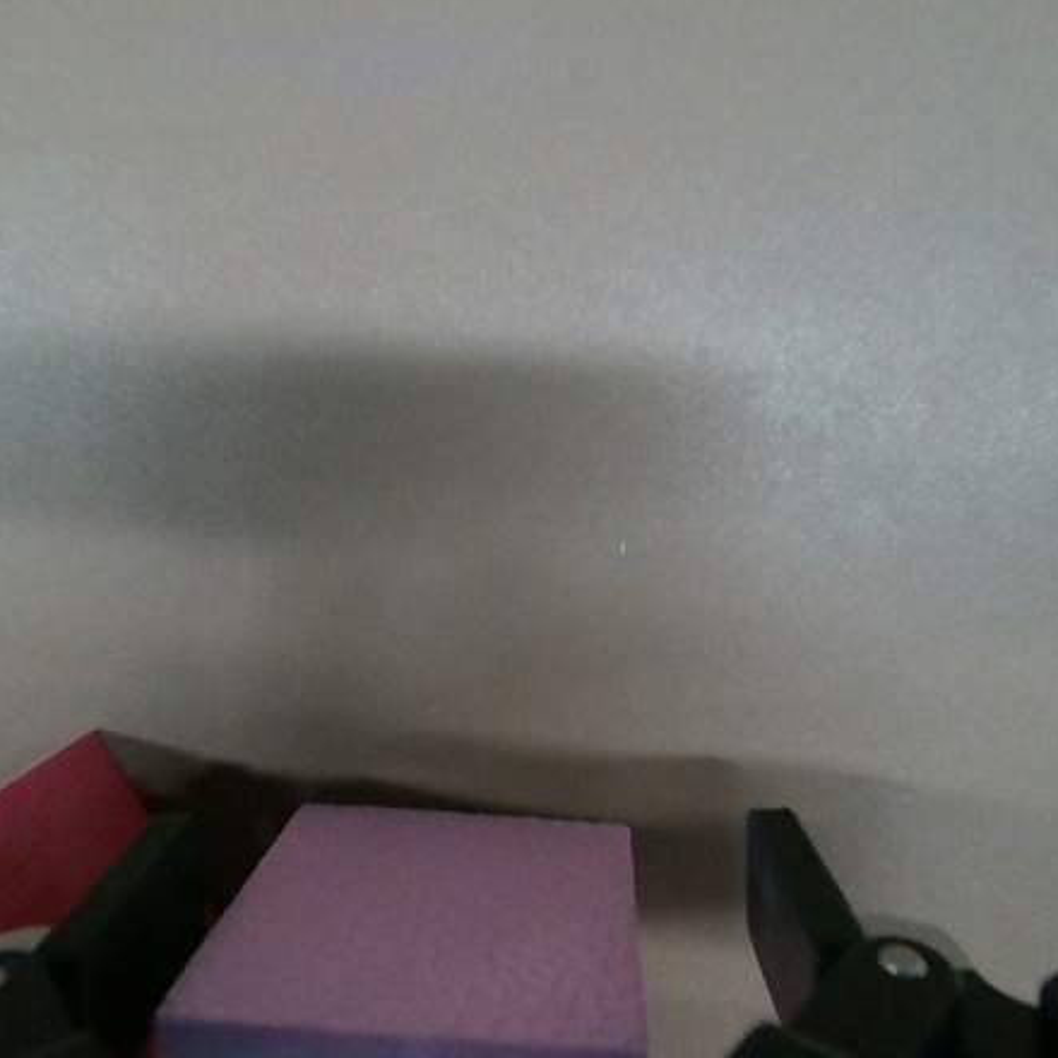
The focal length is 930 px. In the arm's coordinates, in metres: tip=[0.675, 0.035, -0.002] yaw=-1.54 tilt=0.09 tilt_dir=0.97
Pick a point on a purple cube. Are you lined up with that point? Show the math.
Purple cube: at (414, 950)
Going straight down, the gripper lands at: (475, 823)
Error right in the image ~ -0.004 m
Error up in the image ~ -0.002 m
Image right, in the arm's axes = (cos(yaw), sin(yaw)) = (cos(-1.54), sin(-1.54)) = (0.031, -1.000)
Image up, in the arm's axes = (-sin(yaw), cos(yaw)) = (1.000, 0.031)
Move = error right * image right + error up * image up = -0.004 * (0.031, -1.000) + (-0.002) * (1.000, 0.031) = (-0.002, 0.004) m
Target = tip + move = (0.675, 0.035) + (-0.002, 0.004) = (0.673, 0.039) m
Distance to move = sqrt((-0.002)**2 + 0.004**2) = 0.004 m
Lined up (within 0.02 m)? 0.004 < 0.02, so yes
